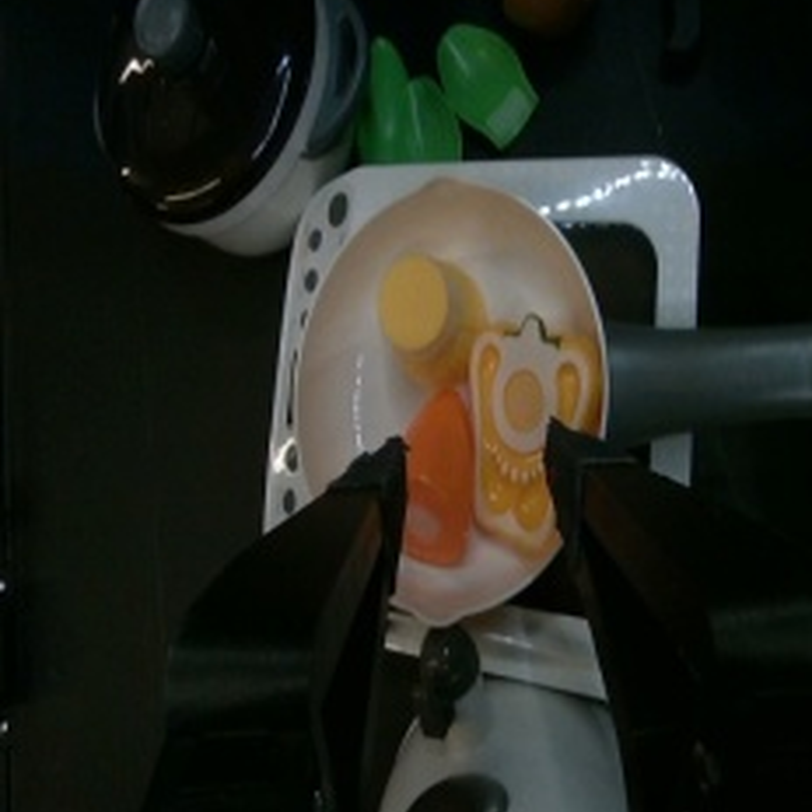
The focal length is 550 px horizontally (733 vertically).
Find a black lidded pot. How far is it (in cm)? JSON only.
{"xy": [218, 96], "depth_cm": 23.0}
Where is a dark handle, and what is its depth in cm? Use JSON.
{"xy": [778, 376], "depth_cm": 17.4}
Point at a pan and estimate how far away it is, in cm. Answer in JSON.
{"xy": [449, 362], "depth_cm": 19.8}
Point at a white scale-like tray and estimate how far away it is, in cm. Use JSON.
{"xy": [652, 236], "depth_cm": 20.5}
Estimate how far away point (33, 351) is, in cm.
33.6
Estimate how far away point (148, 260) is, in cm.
32.0
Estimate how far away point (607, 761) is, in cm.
18.2
